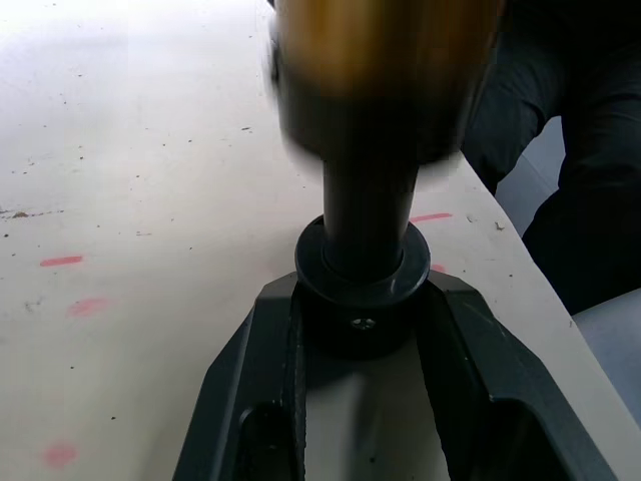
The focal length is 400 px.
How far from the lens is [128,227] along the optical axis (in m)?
0.118

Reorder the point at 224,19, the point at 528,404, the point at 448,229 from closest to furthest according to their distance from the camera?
the point at 528,404
the point at 448,229
the point at 224,19

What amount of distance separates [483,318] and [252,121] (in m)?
0.120

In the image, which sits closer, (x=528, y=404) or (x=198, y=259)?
(x=528, y=404)

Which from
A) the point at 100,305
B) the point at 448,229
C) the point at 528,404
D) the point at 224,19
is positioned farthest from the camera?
the point at 224,19

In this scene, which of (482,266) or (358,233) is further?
(482,266)

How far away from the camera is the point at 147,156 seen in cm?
14.0

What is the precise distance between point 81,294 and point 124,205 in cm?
3.3

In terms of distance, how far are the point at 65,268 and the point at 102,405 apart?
1.73 inches

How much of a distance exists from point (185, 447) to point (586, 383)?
89 mm

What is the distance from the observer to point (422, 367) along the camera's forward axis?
86mm

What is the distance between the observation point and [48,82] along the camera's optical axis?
17.5 centimetres

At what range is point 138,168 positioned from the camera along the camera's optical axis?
136 millimetres

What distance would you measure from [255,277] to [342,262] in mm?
36

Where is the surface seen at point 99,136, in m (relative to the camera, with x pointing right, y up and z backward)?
(-0.084, 0.038, -0.148)

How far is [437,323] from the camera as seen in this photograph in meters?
0.075

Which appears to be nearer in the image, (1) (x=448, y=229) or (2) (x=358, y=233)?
(2) (x=358, y=233)

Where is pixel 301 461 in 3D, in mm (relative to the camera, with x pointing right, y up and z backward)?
(-3, -38, -66)

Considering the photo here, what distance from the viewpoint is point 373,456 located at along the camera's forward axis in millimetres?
80

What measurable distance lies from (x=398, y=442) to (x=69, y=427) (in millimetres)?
69

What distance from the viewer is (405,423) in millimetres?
84

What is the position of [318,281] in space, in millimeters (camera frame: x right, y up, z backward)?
(0, -9, -80)

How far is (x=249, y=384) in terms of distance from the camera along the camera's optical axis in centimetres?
6.0
